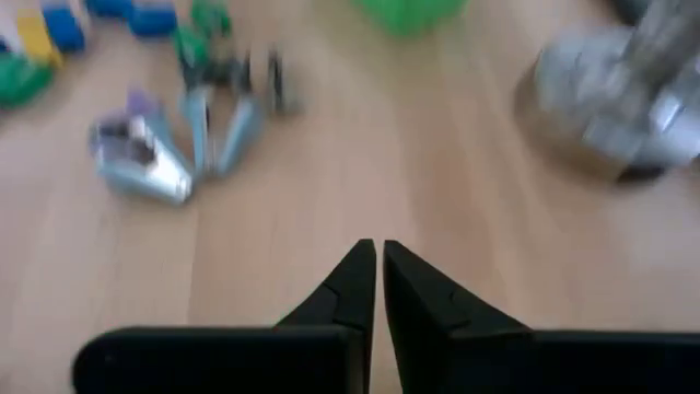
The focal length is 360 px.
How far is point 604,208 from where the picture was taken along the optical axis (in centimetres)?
24.9

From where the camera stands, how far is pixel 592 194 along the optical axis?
254mm

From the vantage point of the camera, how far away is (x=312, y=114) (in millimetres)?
269

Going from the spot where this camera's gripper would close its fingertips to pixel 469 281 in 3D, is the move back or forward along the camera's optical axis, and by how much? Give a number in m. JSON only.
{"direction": "forward", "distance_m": 0.109}

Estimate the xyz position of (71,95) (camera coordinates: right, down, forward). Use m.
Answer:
(-0.206, -0.076, 0.261)

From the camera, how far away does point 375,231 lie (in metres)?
0.229

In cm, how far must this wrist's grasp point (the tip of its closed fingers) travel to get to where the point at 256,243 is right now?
13.0

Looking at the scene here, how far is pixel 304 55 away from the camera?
297 mm

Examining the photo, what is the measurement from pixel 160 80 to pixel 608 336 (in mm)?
312

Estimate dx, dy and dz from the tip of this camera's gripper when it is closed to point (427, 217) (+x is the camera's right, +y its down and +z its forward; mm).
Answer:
(41, -6, 127)

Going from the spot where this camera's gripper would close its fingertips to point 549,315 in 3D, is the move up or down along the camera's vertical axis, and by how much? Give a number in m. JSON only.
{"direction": "down", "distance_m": 0.052}

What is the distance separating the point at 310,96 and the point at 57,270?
0.649ft

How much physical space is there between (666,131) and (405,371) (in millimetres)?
264

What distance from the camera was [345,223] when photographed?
0.754ft

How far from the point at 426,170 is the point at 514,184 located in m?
0.064

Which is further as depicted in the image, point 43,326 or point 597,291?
point 597,291

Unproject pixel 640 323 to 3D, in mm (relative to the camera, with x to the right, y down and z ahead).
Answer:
(177, 76, 214)

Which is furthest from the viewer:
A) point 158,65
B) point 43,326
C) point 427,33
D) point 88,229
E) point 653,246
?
point 427,33

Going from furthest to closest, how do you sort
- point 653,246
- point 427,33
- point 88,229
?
point 427,33, point 653,246, point 88,229

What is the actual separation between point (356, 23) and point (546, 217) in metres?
0.228

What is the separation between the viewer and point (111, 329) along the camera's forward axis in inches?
7.50

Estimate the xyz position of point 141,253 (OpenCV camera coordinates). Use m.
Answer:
(-0.124, 0.033, 0.211)

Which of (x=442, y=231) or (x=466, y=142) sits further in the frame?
(x=466, y=142)

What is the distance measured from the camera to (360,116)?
271 millimetres

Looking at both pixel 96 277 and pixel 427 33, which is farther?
pixel 427 33

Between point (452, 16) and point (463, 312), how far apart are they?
13.41 inches

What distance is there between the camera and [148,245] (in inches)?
8.41
